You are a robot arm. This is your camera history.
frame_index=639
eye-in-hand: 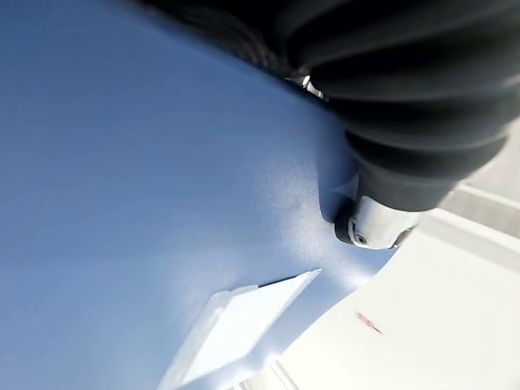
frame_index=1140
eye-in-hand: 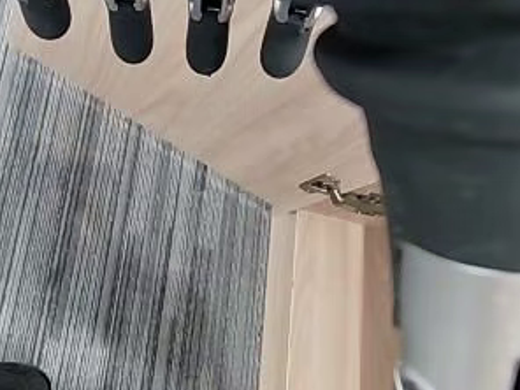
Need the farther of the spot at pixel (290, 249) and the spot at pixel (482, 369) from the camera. The spot at pixel (290, 249).
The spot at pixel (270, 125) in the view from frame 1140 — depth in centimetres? Approx. 56.8cm.
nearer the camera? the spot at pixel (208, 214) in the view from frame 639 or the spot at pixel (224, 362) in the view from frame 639 The spot at pixel (208, 214) in the view from frame 639.
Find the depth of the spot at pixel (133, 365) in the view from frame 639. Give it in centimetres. Approx. 11.3cm.
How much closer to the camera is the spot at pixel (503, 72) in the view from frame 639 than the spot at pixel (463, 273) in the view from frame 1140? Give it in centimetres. 3.3cm.
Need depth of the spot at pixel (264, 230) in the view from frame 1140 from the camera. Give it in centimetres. Approx. 76.2cm.
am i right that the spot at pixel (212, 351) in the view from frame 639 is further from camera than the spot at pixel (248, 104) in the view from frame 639 Yes.
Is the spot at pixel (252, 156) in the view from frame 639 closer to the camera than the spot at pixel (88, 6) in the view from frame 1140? Yes.
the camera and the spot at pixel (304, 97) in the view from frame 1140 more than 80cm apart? No.
